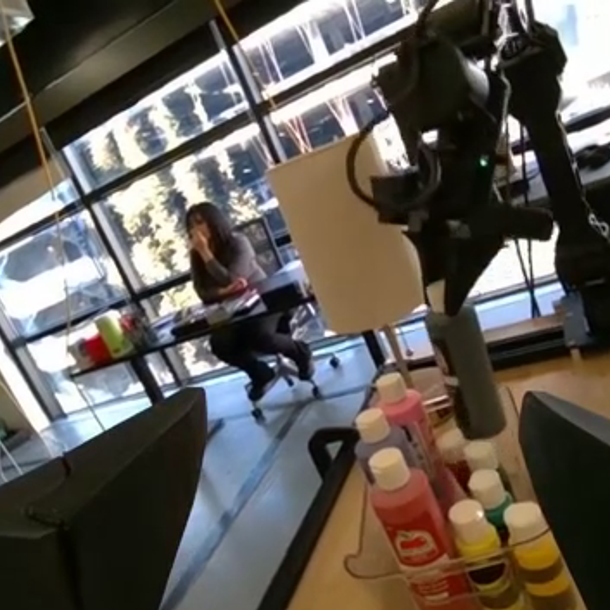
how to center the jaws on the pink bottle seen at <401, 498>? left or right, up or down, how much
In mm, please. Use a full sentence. The end effector points straight at the pink bottle seen at <401, 498> after shifting 60 mm to the right and 225 mm down.
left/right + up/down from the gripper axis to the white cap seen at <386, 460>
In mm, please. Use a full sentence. To center the white cap seen at <386, 460> on the tool axis, the gripper moves 49 mm to the right and 202 mm down.
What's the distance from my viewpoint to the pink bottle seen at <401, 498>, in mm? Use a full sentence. The camera is separated from the pink bottle seen at <401, 498> by 434 mm.
